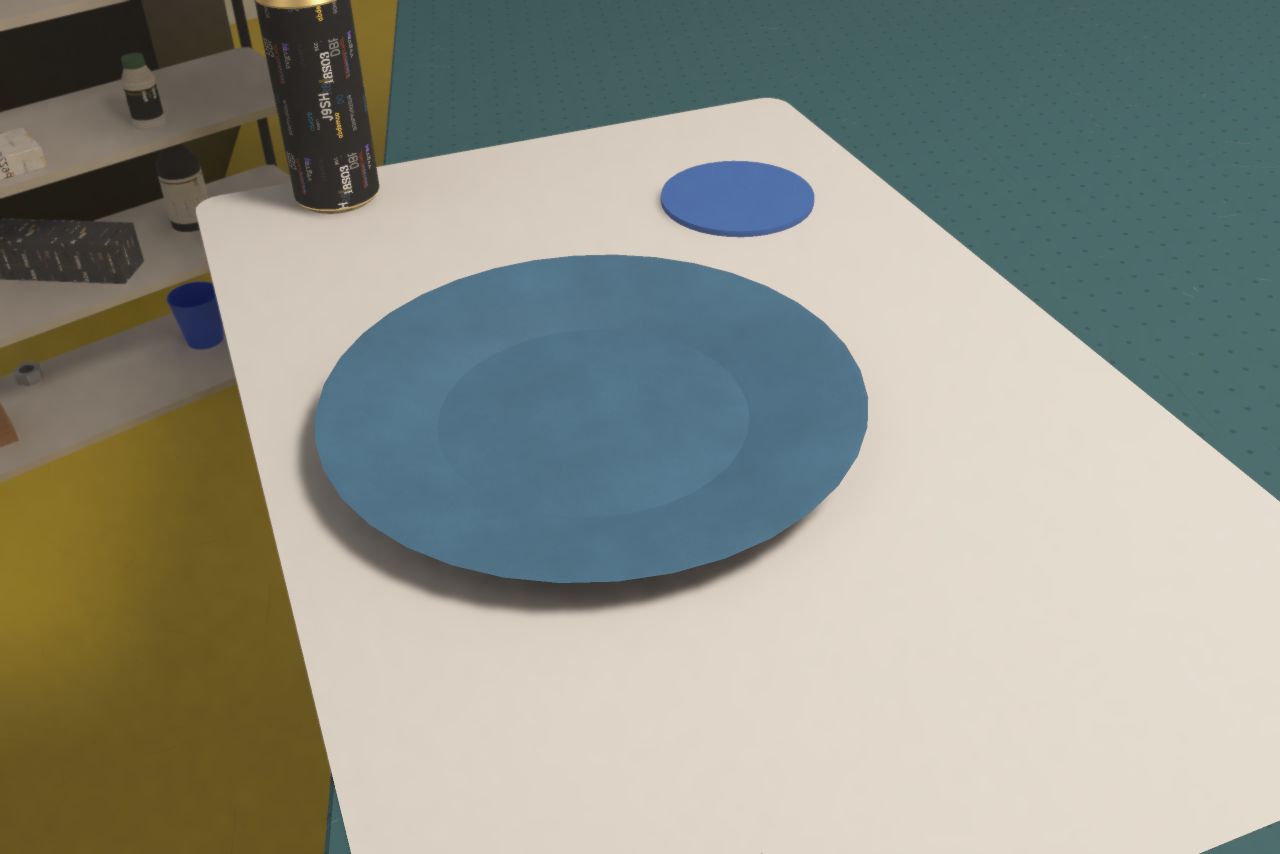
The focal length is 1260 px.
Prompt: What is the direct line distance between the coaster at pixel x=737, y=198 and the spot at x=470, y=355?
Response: 22.6 cm

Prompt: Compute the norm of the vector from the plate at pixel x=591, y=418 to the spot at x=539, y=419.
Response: 2.5 cm

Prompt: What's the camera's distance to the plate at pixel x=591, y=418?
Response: 60.3 cm

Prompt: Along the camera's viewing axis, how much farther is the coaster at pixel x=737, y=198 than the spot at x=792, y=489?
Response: 23.8 cm

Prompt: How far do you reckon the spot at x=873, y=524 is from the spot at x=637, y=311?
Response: 19.2 cm

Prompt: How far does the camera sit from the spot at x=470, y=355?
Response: 64.4 cm

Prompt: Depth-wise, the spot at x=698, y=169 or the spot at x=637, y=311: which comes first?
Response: the spot at x=637, y=311

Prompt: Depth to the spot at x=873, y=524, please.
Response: 54.5 cm

